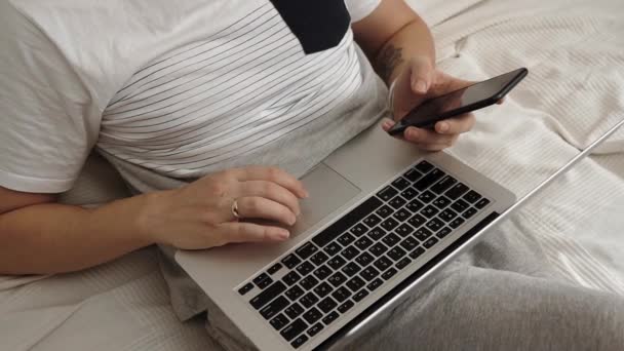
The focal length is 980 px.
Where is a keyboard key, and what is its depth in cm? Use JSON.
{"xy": [347, 222], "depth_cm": 100.1}
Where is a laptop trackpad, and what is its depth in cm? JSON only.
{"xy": [322, 196], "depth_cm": 104.0}
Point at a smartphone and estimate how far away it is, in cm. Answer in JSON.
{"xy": [460, 102], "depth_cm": 101.0}
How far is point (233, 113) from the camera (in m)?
1.04
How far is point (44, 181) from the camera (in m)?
1.00
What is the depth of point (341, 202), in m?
1.02
